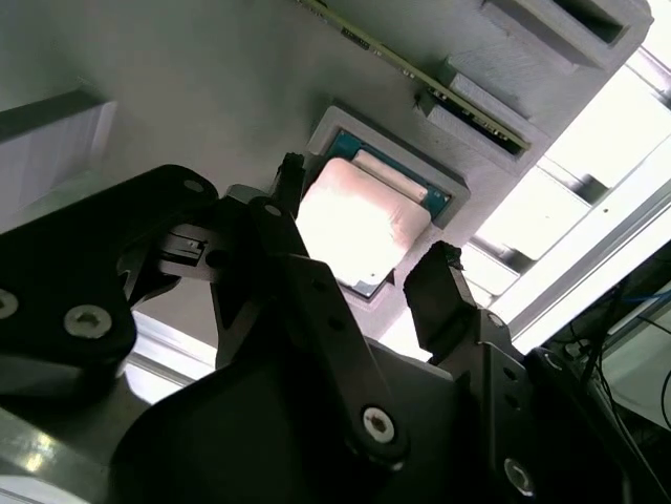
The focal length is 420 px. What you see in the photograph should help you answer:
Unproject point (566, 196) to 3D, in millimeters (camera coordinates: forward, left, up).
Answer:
(163, -92, 21)

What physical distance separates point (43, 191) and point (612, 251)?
0.219 meters

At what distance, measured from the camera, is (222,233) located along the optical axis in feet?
0.350

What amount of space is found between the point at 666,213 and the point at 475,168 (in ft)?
0.268

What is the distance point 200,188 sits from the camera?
104 mm

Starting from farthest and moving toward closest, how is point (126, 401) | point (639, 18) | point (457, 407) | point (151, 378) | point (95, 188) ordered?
1. point (151, 378)
2. point (95, 188)
3. point (639, 18)
4. point (457, 407)
5. point (126, 401)

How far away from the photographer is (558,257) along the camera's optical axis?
178mm

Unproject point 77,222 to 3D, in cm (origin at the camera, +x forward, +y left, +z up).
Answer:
(7.8, 4.9, 0.5)

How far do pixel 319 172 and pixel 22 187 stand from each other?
0.302 ft

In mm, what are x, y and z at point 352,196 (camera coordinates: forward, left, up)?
(146, -7, 19)

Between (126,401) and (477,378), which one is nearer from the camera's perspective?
(126,401)

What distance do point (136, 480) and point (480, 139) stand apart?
0.117 m

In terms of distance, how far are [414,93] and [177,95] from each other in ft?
0.274

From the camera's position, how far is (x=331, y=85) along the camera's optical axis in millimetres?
142

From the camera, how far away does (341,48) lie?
0.447 ft

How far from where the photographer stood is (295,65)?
0.140m

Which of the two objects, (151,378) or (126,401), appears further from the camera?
(151,378)

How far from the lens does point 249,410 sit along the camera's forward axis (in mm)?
65

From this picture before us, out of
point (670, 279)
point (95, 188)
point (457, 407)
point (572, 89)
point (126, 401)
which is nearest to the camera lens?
point (126, 401)

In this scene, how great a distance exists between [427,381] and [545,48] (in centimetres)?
11.1

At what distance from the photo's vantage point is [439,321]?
0.126 meters

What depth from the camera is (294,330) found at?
79 millimetres

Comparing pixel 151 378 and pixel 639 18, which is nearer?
pixel 639 18
